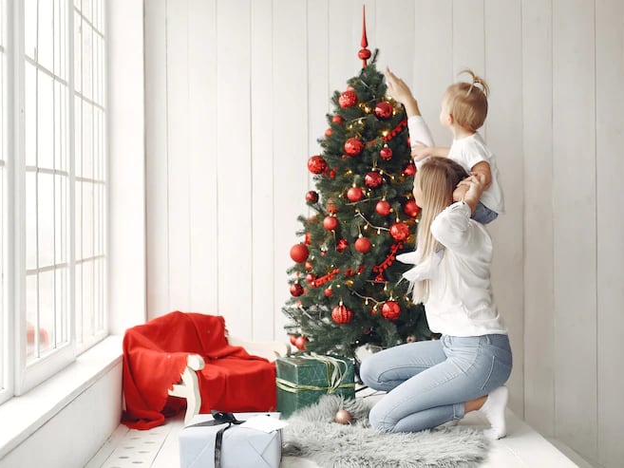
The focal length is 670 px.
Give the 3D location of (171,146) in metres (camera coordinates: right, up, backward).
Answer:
(-0.77, 0.48, -3.62)

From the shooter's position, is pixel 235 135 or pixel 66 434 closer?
pixel 66 434

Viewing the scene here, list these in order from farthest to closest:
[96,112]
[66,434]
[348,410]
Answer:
[96,112]
[348,410]
[66,434]

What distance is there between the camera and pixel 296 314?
3058mm

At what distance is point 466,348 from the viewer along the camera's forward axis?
8.49 feet

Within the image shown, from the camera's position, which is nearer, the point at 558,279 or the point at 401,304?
the point at 401,304

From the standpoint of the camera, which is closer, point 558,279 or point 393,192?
point 393,192

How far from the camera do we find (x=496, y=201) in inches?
107

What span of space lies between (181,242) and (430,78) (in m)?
1.61

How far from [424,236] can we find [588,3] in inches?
73.5

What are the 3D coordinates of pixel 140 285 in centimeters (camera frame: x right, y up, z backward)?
(-92, -27, -356)

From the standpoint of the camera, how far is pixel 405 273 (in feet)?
8.60

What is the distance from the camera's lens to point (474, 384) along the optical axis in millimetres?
2544

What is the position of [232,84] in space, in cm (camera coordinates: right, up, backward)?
(-43, 81, -362)

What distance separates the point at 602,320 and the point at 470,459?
1.61 meters

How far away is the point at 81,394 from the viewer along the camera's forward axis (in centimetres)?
247

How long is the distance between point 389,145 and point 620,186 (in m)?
1.46

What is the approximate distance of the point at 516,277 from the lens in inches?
142

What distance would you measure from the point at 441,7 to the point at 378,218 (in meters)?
1.39

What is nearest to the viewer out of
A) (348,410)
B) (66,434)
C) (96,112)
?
(66,434)

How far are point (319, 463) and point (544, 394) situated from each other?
1745 mm

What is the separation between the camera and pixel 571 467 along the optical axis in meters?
2.32

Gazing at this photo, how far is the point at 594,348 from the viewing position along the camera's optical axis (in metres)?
3.58
